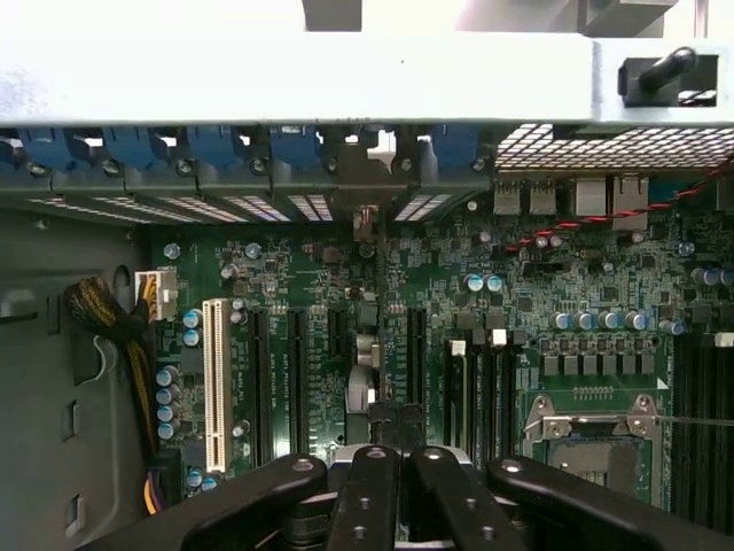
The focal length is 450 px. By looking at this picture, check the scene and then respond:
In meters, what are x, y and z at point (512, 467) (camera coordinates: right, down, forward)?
(0.033, 0.042, 0.100)

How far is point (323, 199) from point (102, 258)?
11.6cm

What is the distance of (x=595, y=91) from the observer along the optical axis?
3.38 inches

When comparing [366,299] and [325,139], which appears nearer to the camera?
[325,139]

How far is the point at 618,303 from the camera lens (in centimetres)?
23.8

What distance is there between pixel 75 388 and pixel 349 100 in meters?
0.17

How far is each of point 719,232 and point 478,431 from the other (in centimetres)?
16.7

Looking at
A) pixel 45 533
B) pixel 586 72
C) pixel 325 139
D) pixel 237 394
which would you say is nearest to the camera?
pixel 586 72

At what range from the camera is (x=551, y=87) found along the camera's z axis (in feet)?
0.28

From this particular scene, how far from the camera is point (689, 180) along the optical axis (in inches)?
8.67

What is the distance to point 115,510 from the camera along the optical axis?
0.679 feet

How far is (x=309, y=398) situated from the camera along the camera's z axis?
23.5 centimetres

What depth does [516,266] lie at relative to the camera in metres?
0.24

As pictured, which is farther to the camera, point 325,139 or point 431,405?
point 431,405

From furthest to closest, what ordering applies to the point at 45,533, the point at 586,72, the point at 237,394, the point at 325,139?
1. the point at 237,394
2. the point at 45,533
3. the point at 325,139
4. the point at 586,72

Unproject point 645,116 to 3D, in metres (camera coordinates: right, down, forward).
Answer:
(0.055, -0.032, 0.087)

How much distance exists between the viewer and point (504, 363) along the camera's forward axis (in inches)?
9.14

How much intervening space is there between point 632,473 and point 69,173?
28.6 centimetres

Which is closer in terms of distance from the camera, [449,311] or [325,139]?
[325,139]

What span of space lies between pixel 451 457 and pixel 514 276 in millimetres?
148

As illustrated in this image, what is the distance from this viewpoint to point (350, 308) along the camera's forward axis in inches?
9.25

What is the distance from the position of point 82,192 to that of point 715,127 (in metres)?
0.16

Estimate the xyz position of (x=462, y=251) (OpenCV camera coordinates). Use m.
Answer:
(0.050, -0.015, 0.236)
